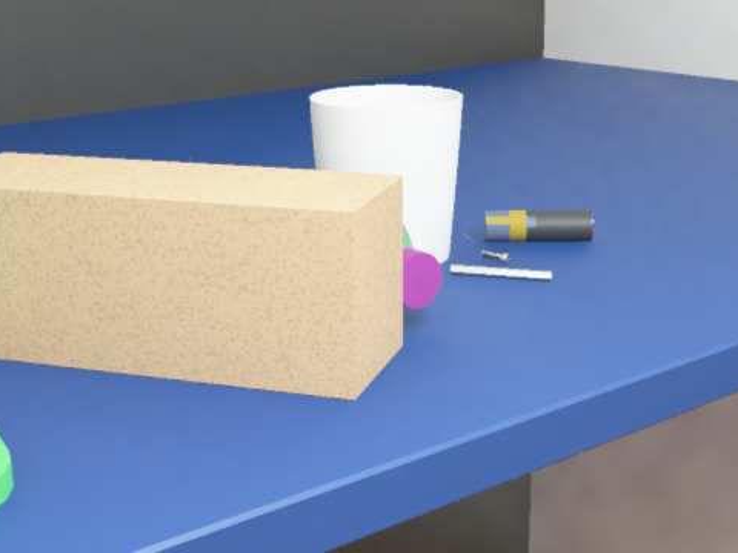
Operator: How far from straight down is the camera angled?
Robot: approximately 73°
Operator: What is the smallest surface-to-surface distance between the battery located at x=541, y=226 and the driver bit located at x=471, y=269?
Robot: approximately 7 centimeters
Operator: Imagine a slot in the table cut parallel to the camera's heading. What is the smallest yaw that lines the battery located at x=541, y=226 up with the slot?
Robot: approximately 89°
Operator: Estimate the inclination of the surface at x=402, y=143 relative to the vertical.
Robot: approximately 4°
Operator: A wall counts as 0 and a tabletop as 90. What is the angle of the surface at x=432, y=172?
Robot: approximately 4°
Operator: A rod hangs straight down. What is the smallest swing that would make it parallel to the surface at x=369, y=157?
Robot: approximately 4°
